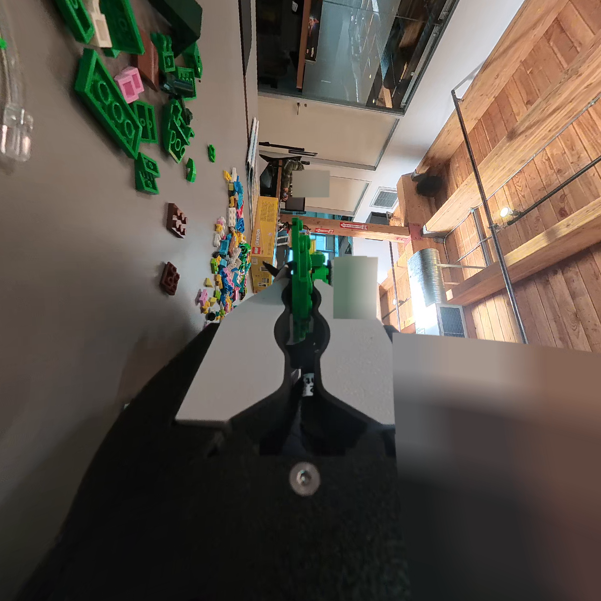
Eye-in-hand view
Find which of the surface at (2, 292) and the surface at (83, 381) lies farther from the camera.
the surface at (83, 381)
Kindly provide the distance between the surface at (2, 292) and the surface at (422, 268).
about 3.62 m
The surface at (518, 224) and the surface at (581, 115): which one is nearer to the camera?
the surface at (581, 115)
